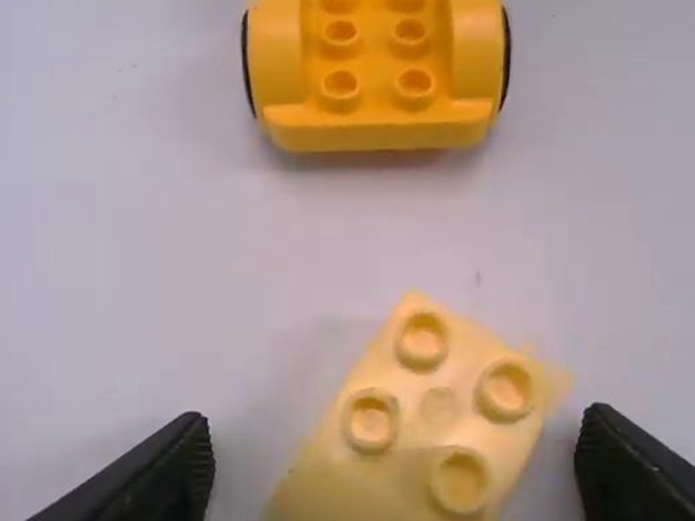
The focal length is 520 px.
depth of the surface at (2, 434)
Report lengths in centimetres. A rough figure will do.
Looks like 11 centimetres.

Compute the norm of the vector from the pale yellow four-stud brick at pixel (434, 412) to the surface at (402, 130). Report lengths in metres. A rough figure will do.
roughly 0.06 metres

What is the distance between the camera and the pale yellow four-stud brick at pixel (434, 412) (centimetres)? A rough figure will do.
9 centimetres, roughly.

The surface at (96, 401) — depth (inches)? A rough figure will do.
4 inches from the camera.

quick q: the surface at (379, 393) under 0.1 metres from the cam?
Yes

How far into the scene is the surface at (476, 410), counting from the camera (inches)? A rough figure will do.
It's about 3 inches away.

